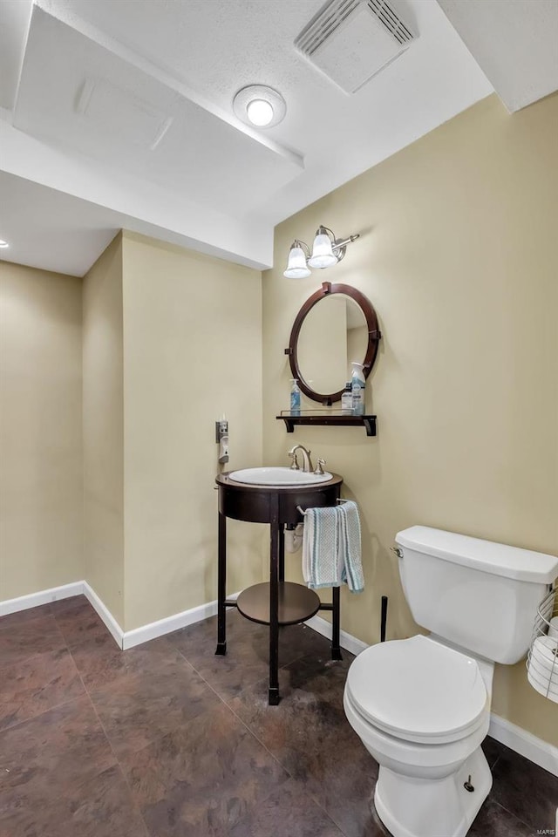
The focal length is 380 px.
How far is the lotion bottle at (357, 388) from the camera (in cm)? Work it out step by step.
Endpoints: (357, 363), (357, 414)
Physical size ≈ 24.8 cm
Size in pixels = 414 - 363 = 51 px
Depth = focal length · physical size / size in pixels = 380 · 24.8 / 51 = 184.8 cm
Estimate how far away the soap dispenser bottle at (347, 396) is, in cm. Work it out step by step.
Endpoints: (347, 381), (347, 414)
Physical size ≈ 16.7 cm
Size in pixels = 414 - 381 = 33 px
Depth = focal length · physical size / size in pixels = 380 · 16.7 / 33 = 192.3 cm
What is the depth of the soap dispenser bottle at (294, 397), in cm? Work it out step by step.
Endpoints: (295, 379), (295, 415)
Physical size ≈ 21.0 cm
Size in pixels = 415 - 379 = 36 px
Depth = focal length · physical size / size in pixels = 380 · 21.0 / 36 = 221.7 cm
